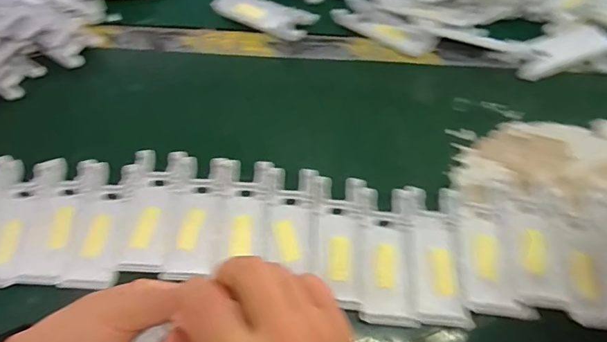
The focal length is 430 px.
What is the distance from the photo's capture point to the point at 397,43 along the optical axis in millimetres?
457

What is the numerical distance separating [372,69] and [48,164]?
31.9 centimetres

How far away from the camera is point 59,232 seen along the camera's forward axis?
35.6cm

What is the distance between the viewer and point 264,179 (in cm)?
37.3

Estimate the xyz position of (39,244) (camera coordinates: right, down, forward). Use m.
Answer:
(-0.219, 0.061, 0.350)

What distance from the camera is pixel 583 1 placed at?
470 millimetres

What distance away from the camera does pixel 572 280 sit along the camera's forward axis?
352 mm

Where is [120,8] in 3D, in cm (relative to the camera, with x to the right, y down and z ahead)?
(-21.1, -18.7, 47.8)

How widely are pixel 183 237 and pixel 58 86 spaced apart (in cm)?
20.8

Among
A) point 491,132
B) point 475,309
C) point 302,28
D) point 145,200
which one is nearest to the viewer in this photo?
point 475,309

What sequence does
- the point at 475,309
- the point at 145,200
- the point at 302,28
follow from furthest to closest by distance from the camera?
the point at 302,28 > the point at 145,200 > the point at 475,309

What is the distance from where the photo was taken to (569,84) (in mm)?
439

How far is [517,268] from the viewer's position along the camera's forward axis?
0.353 m

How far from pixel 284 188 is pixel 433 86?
0.603 feet

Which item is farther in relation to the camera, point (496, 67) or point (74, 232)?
point (496, 67)

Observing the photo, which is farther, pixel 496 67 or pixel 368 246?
pixel 496 67

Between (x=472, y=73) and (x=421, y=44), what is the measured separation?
0.194 feet

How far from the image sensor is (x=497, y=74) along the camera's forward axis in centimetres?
44.5

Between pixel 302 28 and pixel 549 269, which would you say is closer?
pixel 549 269

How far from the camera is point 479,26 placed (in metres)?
0.458

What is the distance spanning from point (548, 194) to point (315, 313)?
253mm

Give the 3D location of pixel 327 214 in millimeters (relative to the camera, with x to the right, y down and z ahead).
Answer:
(19, 36, 368)

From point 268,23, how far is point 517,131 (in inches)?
10.74
